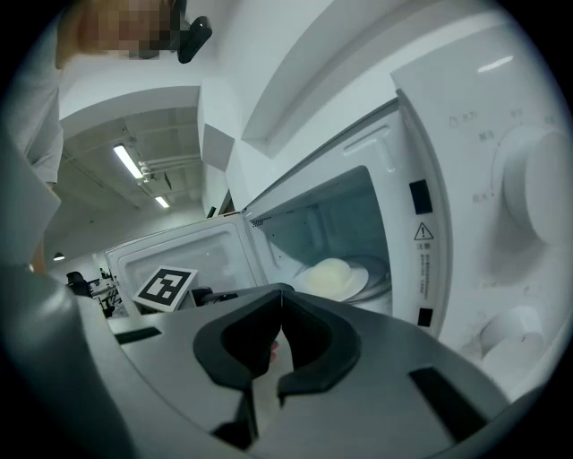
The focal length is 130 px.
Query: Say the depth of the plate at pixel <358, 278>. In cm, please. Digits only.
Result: 20.8
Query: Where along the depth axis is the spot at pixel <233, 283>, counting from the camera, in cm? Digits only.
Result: 30.5
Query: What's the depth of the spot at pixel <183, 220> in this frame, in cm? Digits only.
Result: 411.4
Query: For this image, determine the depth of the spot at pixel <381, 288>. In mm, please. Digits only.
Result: 179
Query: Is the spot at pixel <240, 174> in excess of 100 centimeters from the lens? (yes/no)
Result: no
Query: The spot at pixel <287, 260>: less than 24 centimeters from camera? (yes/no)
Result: no
